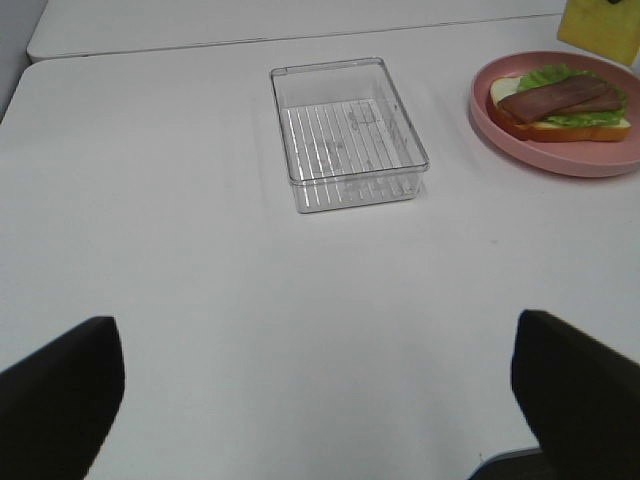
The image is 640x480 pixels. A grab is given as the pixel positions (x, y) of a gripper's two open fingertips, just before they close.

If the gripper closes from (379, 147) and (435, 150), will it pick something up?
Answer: Yes

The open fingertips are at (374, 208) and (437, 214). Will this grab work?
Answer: No

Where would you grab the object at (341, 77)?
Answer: [[372, 126], [418, 118]]

